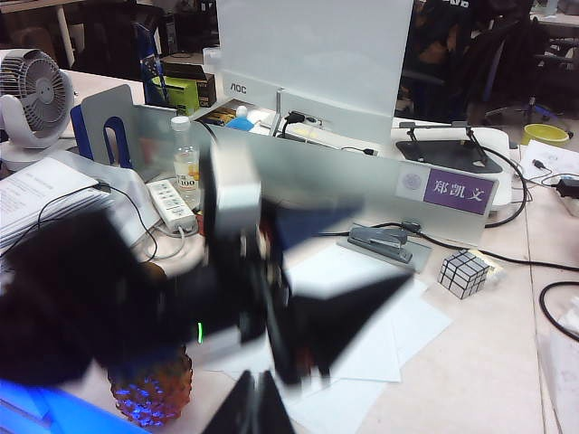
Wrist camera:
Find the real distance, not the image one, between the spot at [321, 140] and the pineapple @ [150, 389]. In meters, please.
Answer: It's about 0.725 m.
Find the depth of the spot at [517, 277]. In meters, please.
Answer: Looks like 0.815 m.
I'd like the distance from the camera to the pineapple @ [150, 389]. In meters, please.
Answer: Roughly 0.502 m.
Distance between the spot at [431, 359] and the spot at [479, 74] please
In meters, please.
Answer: Around 1.322 m.
